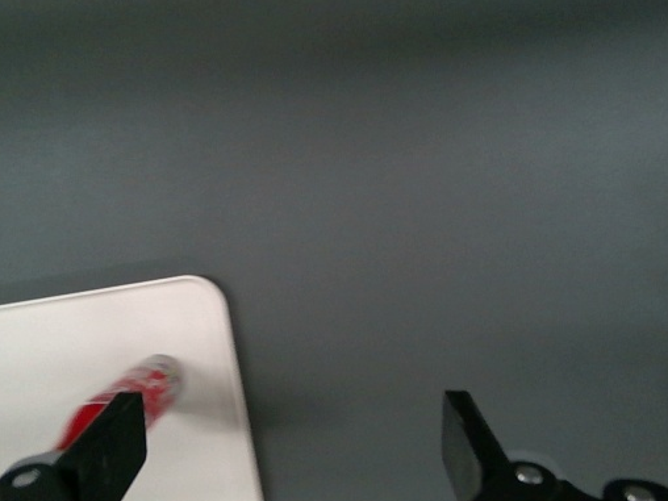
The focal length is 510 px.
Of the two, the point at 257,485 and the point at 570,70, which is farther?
the point at 257,485

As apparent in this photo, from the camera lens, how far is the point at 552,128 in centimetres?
43.8

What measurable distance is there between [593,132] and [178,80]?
1.208ft

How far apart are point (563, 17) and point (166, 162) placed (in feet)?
1.215

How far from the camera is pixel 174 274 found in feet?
1.514

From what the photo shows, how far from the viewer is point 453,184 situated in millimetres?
445

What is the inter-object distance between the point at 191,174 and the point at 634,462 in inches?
18.58

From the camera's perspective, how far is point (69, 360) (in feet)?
1.549

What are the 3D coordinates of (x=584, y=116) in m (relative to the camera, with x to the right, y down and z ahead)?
(0.216, -0.116, 0.436)

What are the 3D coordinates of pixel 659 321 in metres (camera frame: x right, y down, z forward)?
(0.284, 0.062, 0.450)

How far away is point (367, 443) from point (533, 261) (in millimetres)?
222

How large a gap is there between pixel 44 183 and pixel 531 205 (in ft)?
1.452

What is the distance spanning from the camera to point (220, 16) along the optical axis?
438mm

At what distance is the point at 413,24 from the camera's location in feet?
1.423

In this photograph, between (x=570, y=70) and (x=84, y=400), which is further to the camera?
(x=84, y=400)

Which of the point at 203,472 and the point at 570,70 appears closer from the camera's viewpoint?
the point at 570,70

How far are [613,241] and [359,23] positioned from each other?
292 mm

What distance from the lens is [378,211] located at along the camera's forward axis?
450 mm

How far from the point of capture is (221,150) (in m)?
0.450

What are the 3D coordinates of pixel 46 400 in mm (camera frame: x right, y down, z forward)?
(-273, 142, 477)

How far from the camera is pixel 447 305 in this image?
1.494 ft
